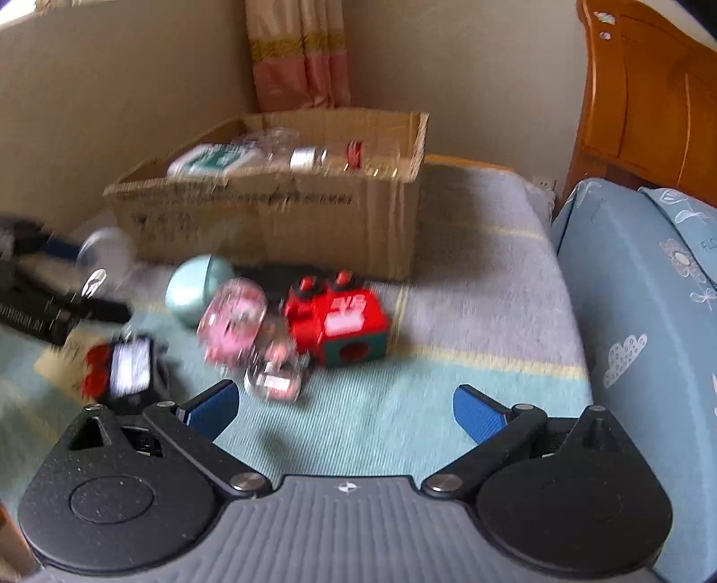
From the camera, how far is the surface at (477,79)? Use centimeters. Leave out the unit.
78.7

When you look at this picture and think about how far things are from the camera, which would you say is nearer, the surface at (499,319) or the surface at (633,292)?
surface at (499,319)

Please tell me the depth of the surface at (588,216) as seen from the camera. Use centimeters. Leave out the unit.
64.8

Could you tell me how far apart the surface at (633,292) and the surface at (477,79) really are? Use centimeters. Leave out the unit.
76.3

